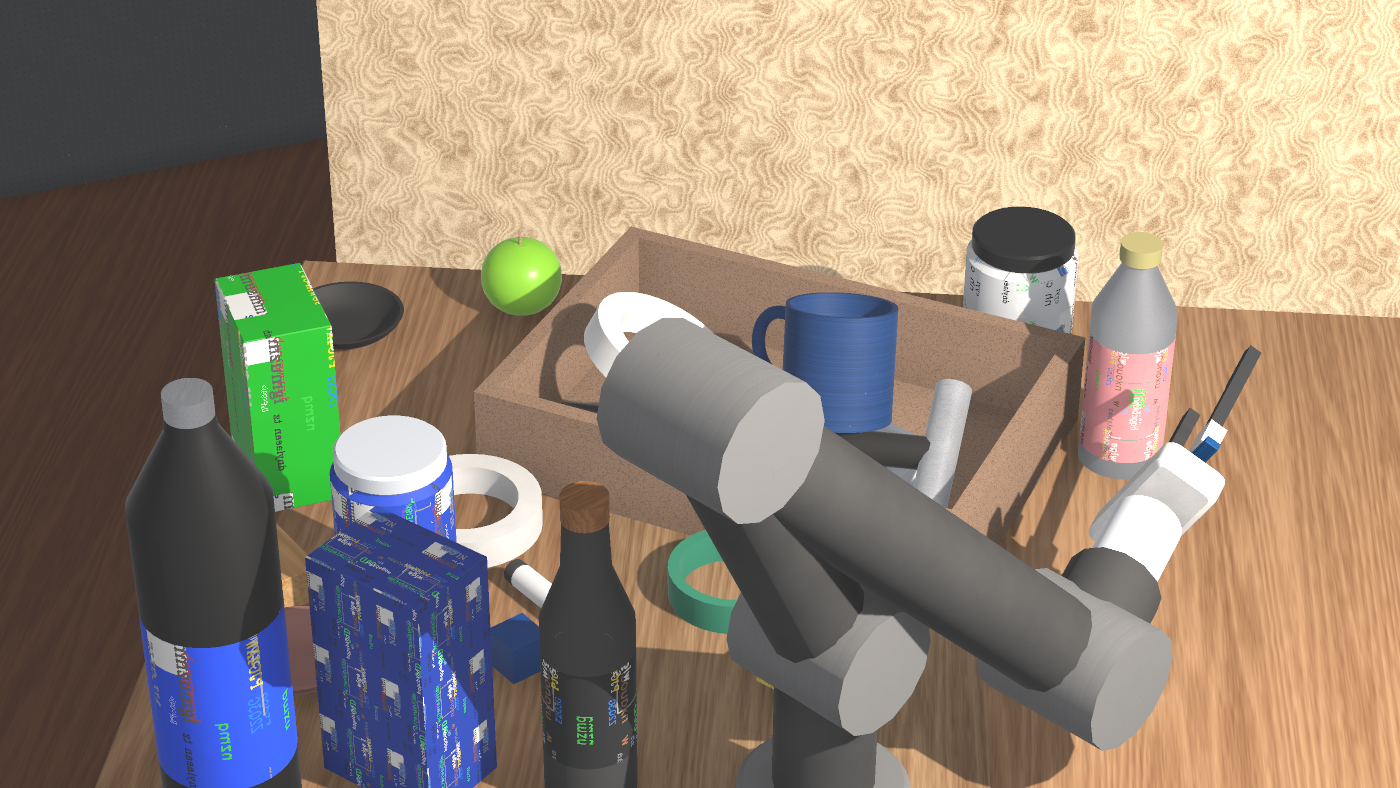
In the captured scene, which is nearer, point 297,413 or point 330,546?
point 330,546

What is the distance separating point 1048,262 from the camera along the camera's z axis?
2.17m

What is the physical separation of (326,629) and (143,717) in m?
0.19

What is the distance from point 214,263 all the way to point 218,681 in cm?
247.4

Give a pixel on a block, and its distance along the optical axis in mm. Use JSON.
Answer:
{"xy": [516, 648], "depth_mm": 1926}

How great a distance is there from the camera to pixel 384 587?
5.730 ft

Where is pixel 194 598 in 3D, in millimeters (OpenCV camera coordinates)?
(-300, 121, 1706)

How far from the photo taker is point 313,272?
7.798 feet

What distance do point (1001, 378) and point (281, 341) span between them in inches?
21.75

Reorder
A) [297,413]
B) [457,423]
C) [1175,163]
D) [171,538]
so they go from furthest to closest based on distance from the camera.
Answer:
[1175,163] → [457,423] → [297,413] → [171,538]

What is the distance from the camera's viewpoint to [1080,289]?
2526 mm

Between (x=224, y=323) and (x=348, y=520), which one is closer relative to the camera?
(x=348, y=520)

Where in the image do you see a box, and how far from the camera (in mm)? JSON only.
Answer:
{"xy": [402, 656], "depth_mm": 1760}

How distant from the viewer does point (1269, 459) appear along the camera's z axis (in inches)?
85.09

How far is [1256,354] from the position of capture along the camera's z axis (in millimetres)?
1955

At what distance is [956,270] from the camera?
8.291 feet

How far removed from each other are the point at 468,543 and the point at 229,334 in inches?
9.13

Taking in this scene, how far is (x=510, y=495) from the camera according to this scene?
210.3 centimetres

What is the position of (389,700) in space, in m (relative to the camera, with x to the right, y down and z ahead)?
(-0.193, 0.191, 1.790)
